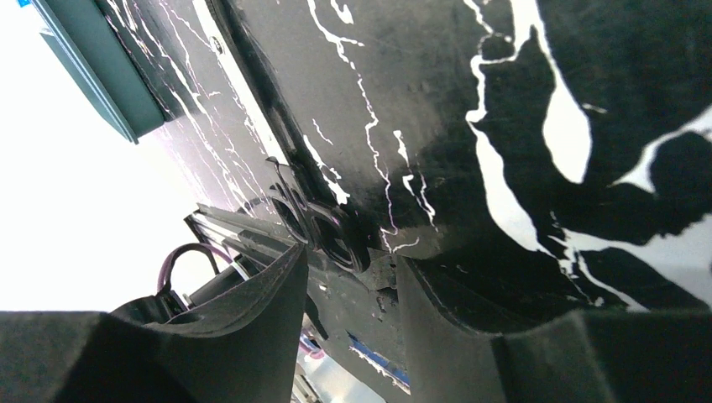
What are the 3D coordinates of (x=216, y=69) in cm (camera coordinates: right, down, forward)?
(-5.5, -5.3, 14.1)

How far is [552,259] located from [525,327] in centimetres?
1.4

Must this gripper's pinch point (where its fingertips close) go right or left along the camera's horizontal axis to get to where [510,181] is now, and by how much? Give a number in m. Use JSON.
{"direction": "right", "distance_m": 0.030}

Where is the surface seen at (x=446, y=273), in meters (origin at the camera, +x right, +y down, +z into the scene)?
(0.025, 0.019, 0.102)

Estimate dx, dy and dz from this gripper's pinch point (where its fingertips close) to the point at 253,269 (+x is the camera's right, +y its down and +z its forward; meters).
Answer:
(-0.089, 0.038, 0.173)

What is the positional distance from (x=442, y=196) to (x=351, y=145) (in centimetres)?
3.1

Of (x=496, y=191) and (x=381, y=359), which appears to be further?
(x=381, y=359)

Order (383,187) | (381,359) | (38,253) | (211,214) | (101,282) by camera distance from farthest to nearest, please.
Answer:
(101,282), (38,253), (211,214), (381,359), (383,187)

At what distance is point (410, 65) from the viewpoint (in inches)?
2.67

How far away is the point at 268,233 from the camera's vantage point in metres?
0.28

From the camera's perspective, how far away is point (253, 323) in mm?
77

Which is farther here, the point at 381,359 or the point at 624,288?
the point at 381,359

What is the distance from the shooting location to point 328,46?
83 mm

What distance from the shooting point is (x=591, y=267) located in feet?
0.21

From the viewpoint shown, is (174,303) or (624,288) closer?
(624,288)

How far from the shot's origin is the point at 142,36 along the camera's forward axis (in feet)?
0.63

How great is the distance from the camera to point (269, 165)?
0.485 feet

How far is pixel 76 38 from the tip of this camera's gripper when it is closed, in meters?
0.22

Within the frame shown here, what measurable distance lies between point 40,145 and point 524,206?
62.2 cm

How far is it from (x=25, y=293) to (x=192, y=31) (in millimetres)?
550

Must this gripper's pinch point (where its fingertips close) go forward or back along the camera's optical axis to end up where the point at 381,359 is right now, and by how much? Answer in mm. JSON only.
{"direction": "forward", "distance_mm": 60}

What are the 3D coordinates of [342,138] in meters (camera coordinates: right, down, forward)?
(-0.004, -0.019, 0.101)

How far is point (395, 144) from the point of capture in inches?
3.38

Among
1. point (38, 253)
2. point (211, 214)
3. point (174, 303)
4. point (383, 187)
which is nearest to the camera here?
point (383, 187)

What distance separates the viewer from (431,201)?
0.09 meters

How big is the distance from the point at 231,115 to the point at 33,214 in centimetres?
50.4

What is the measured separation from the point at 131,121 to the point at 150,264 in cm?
38.4
